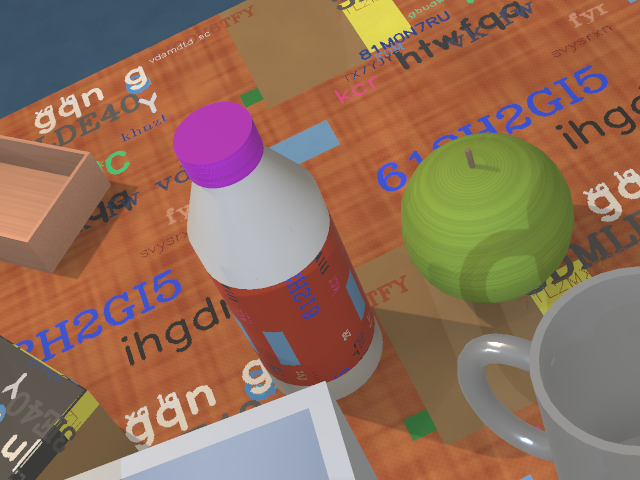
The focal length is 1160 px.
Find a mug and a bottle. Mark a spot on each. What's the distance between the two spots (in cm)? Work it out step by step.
Mug: at (575, 377), depth ≈ 40.0 cm
Bottle: at (275, 255), depth ≈ 42.7 cm
Gap in the image plane ≈ 11.3 cm
Depth gap = 42.7 − 40.0 = 2.7 cm
Straight-line distance = √(gap in the image plane² + depth gap²) = √(11.3² + 2.7²) = 11.6 cm
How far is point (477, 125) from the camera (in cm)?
57.9
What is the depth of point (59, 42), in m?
2.052
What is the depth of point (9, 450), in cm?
45.0
